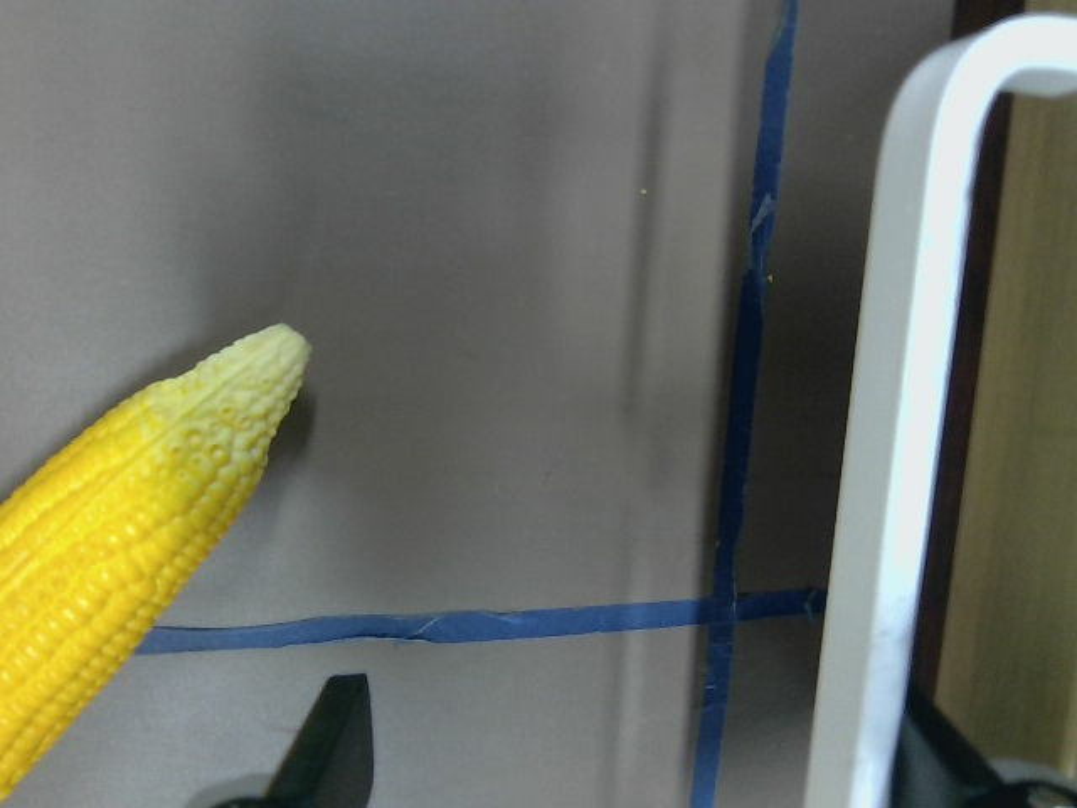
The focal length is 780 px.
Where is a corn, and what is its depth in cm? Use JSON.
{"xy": [110, 529], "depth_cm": 18.7}
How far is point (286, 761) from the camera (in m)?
0.12
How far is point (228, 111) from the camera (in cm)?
22.0
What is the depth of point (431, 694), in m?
0.26
